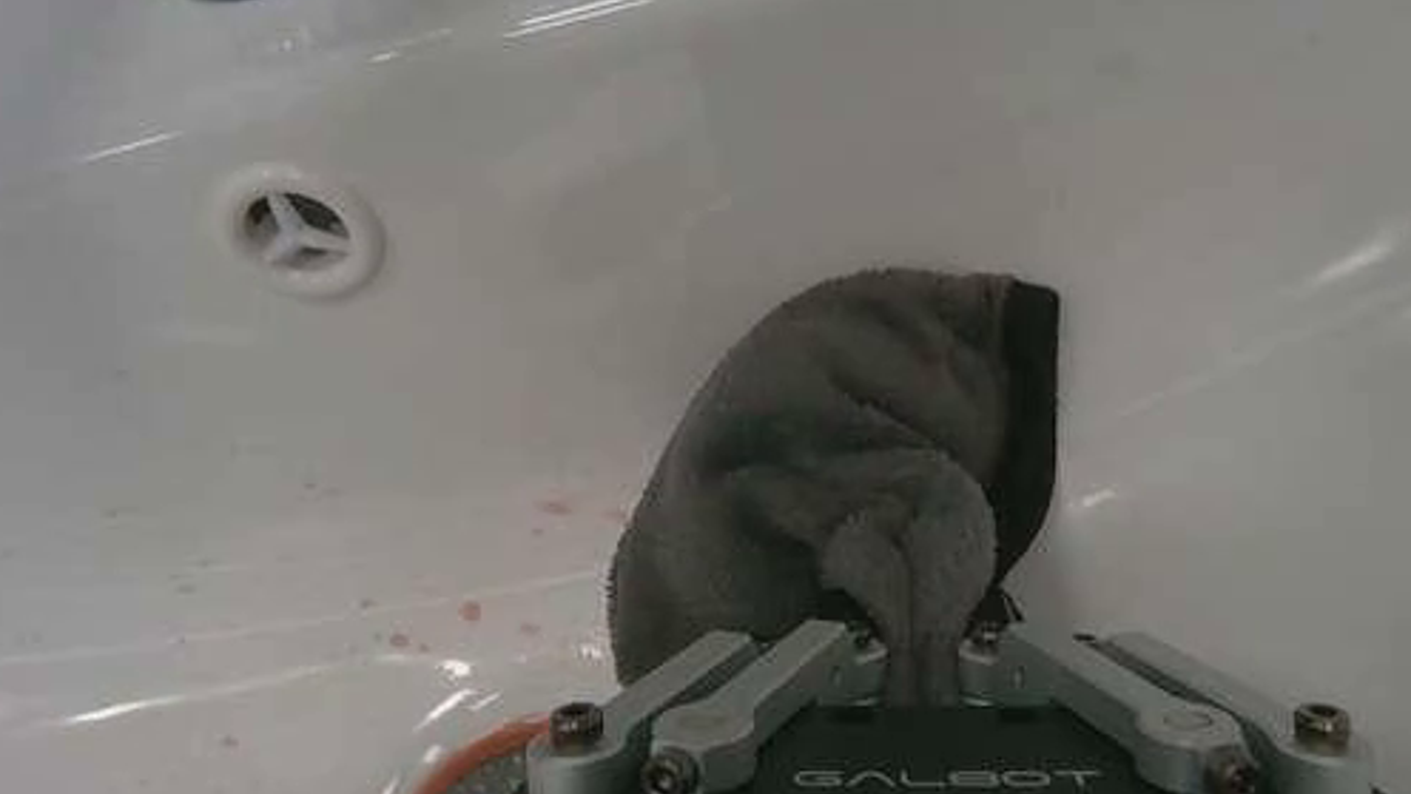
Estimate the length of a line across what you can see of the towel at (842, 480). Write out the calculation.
Physical size ≈ 7.6 cm
Endpoints: (658, 465), (1049, 497)
Size in the image = √((1049 − 658)² + (497 − 465)²) = 392 px
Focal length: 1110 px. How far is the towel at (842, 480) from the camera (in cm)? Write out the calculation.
Distance from the camera = focal length × physical size / size in the image = 1110 × 7.6 / 392 = 21.5 cm
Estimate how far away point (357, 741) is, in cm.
23.9
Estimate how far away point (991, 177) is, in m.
0.194
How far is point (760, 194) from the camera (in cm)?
19.5
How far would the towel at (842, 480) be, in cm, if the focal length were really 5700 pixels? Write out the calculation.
Distance from the camera = focal length × physical size / size in the image = 5700 × 7.6 / 392 = 110.5 cm
